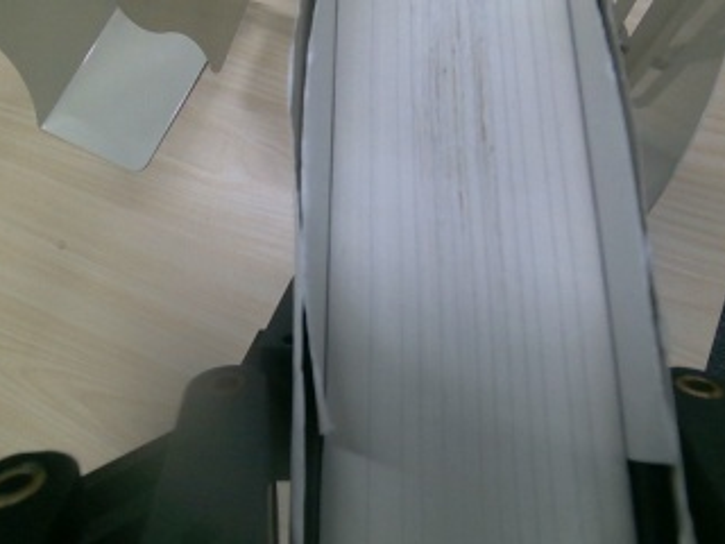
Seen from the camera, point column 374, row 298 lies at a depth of 3 inches.
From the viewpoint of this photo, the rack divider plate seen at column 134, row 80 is 14 inches away.
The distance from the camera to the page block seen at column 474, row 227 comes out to 3 inches.
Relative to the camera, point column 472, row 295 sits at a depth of 3 inches.
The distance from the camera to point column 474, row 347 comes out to 3 inches.
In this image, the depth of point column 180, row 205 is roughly 13 inches.
